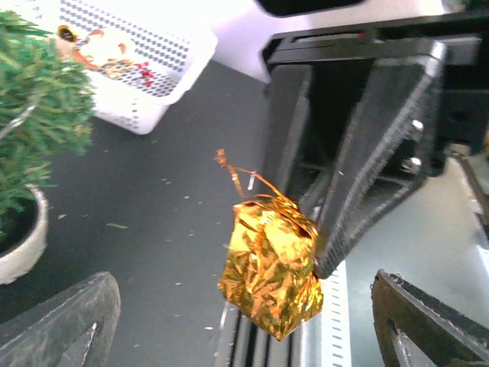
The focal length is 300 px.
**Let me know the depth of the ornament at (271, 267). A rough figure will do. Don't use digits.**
ten centimetres

